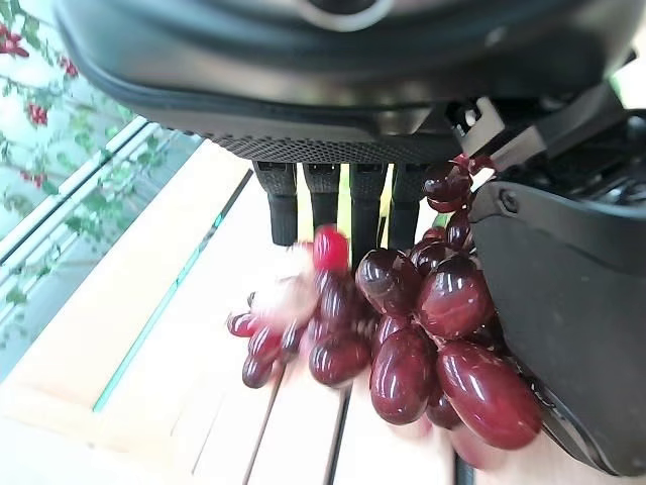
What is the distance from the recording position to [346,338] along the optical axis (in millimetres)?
123

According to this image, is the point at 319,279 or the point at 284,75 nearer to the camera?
the point at 284,75

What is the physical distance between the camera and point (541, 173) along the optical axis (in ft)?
0.202

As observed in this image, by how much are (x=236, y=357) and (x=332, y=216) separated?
107 millimetres

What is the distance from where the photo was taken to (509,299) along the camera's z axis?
80 mm

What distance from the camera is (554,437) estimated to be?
88 millimetres

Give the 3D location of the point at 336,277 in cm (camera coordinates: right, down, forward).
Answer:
(-0.2, 1.1, 13.3)

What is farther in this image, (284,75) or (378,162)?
(378,162)

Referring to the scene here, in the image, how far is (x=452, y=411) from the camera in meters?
0.088

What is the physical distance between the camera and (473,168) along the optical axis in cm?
11.6

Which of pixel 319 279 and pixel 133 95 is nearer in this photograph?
pixel 133 95

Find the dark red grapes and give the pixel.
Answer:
[420, 336]

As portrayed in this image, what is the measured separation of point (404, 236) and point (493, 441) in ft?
0.268

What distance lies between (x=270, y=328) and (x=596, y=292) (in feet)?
0.400

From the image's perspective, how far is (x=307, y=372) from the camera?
15.0 cm

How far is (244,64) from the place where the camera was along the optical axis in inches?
1.85

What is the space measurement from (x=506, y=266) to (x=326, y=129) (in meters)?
0.054

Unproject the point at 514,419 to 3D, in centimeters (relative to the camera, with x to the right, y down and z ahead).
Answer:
(3.9, 3.8, 6.9)
